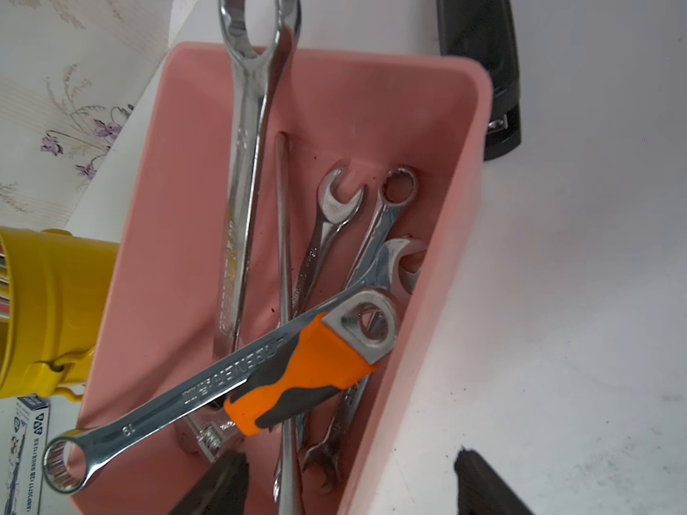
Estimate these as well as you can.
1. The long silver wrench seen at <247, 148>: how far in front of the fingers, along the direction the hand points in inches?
Approx. 3.6 inches.
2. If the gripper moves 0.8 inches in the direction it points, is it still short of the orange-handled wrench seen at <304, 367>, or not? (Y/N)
Y.
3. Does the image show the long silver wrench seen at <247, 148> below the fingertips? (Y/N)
N.
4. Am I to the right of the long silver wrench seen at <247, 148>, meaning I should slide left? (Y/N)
Y.
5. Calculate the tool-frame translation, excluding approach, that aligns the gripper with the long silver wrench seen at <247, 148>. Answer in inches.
Left: 1.7 inches / up: 2.9 inches.
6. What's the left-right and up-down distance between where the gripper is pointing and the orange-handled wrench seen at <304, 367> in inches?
Left: 0.6 inches / up: 0.1 inches.
